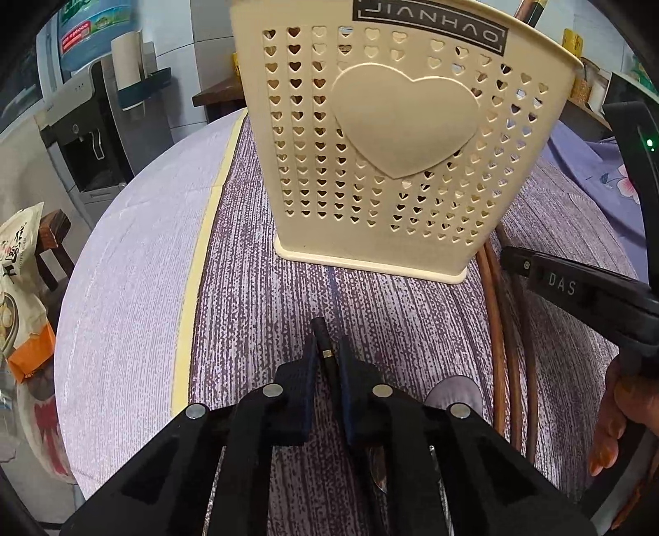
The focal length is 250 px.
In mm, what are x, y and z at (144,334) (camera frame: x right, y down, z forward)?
(-118, 36, 127)

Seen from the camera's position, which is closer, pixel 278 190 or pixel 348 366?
pixel 348 366

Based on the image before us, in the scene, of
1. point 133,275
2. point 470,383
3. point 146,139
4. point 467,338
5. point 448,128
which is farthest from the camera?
point 146,139

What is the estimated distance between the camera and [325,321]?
0.14 m

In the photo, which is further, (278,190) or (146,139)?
(146,139)

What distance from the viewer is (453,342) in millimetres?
131

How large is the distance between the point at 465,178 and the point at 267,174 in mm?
93

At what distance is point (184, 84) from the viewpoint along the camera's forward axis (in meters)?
0.53

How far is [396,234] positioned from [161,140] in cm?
91.4

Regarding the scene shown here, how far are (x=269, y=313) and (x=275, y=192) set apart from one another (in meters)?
0.07

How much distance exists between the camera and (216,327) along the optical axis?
134 mm

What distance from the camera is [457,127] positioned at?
75mm

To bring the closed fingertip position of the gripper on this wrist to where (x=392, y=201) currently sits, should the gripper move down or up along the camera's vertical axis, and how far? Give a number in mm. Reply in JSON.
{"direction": "up", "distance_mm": 71}

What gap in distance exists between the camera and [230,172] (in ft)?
0.74

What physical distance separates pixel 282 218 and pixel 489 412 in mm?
162

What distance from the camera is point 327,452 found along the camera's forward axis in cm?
9.8

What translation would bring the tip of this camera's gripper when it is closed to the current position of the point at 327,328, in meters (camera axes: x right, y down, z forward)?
(0.000, -0.007, 0.006)

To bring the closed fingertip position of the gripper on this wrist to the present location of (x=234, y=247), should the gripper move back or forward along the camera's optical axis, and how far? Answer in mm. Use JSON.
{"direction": "forward", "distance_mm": 38}

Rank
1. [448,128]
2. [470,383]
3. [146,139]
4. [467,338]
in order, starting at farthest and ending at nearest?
[146,139]
[467,338]
[470,383]
[448,128]

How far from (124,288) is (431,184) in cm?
21.2

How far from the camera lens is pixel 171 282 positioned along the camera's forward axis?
151 millimetres

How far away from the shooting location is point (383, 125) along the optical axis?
8.2cm

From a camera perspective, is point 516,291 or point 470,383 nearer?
point 470,383

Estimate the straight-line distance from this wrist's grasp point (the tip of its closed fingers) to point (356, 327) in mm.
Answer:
18

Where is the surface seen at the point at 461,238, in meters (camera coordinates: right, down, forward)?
(0.072, -0.022, 0.124)

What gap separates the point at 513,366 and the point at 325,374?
0.12m

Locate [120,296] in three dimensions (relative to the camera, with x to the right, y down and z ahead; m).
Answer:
(-0.157, 0.014, 0.142)
